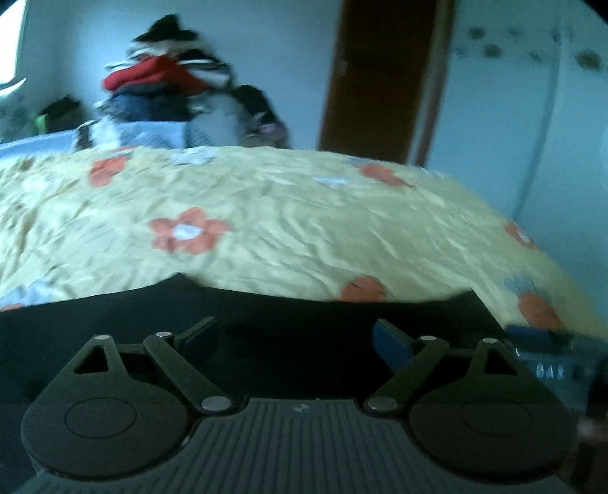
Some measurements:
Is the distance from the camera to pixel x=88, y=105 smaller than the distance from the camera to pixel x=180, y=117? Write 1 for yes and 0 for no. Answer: 0
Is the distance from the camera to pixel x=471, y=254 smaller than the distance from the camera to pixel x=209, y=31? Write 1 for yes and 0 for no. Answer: 1
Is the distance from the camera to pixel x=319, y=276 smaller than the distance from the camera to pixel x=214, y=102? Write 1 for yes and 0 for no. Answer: 1
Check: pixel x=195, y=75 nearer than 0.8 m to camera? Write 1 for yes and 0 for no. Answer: 0
